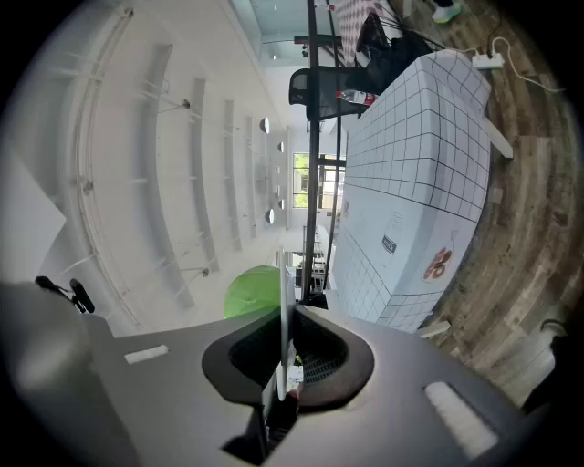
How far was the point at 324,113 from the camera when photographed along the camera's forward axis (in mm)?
741

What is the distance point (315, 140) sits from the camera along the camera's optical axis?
983 mm

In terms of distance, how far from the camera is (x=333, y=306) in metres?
0.968

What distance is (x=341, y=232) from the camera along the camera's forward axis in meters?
1.052

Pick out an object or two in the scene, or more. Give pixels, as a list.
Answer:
- cabbage [251, 291]

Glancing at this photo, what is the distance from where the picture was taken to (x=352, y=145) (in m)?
0.765

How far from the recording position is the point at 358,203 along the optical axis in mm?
740

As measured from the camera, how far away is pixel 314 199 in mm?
1165

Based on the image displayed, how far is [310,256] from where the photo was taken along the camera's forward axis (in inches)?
53.05

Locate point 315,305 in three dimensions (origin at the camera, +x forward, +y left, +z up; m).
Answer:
(1.360, -0.234, -0.729)
